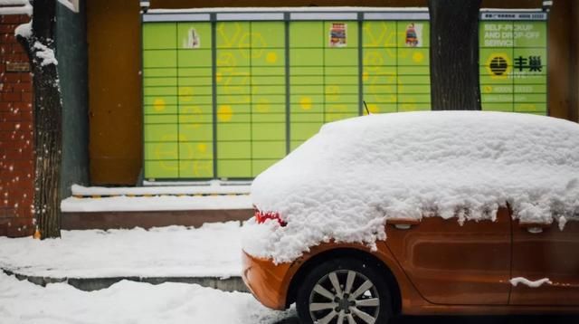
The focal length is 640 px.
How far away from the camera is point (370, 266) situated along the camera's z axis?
17.1 ft

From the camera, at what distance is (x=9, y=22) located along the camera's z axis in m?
10.1

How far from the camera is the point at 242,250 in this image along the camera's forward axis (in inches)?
219

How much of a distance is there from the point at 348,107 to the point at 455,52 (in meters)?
3.74

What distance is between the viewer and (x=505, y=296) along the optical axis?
514cm

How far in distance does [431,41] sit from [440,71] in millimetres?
440

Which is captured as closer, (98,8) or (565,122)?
(565,122)

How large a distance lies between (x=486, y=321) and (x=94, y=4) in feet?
30.9

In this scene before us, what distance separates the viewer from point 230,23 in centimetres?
1195

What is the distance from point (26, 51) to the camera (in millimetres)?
9320

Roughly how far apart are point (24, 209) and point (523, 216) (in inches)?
309

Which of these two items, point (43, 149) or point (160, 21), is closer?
point (43, 149)

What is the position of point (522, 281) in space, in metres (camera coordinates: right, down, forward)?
(1.86, 0.95, 5.15)

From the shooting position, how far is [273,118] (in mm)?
12062

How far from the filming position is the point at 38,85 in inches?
362

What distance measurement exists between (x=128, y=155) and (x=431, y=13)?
6446mm

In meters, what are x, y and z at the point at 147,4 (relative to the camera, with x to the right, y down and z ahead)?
(-2.62, -2.89, 11.83)

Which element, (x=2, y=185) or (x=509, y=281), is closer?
(x=509, y=281)

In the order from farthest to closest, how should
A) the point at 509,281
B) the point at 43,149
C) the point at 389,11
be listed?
the point at 389,11
the point at 43,149
the point at 509,281

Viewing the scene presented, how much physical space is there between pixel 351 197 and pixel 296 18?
24.0 feet

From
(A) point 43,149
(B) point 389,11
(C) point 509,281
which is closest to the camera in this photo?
(C) point 509,281

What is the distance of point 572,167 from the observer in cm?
547

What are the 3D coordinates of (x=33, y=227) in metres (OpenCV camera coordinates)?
(-4.03, 1.03, 10.14)
